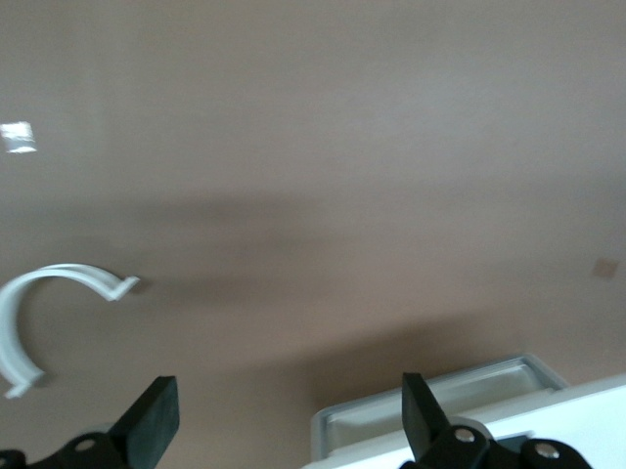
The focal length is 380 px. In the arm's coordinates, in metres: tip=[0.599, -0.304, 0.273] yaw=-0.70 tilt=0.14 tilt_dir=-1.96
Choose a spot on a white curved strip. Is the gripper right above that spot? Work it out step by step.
White curved strip: at (18, 368)
Going straight down, the gripper lands at: (296, 238)
Offset right in the image: about -0.329 m
Offset up in the image: about -0.144 m
Image right, in the arm's axes = (cos(yaw), sin(yaw)) = (cos(-0.70), sin(-0.70)) = (0.765, -0.644)
Image up, in the arm's axes = (-sin(yaw), cos(yaw)) = (0.644, 0.765)
Move = offset right * image right + offset up * image up = -0.329 * (0.765, -0.644) + (-0.144) * (0.644, 0.765) = (-0.344, 0.102) m
New position = tip + move = (0.599, -0.304) + (-0.344, 0.102) = (0.255, -0.202) m
Distance to move = sqrt((-0.344)^2 + 0.102^2) = 0.359 m
Lined up (within 0.02 m)? 0.359 >= 0.02, so no
